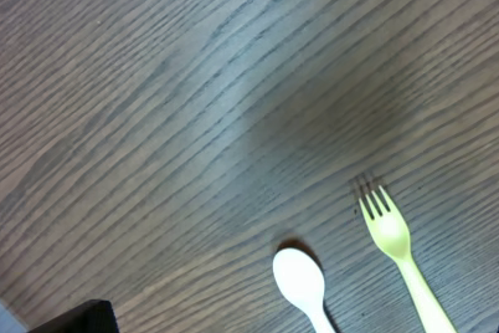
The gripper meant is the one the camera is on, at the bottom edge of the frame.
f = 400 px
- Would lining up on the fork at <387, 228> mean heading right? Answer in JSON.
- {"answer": true}
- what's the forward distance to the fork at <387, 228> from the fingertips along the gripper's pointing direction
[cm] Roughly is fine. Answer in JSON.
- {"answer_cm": 17}
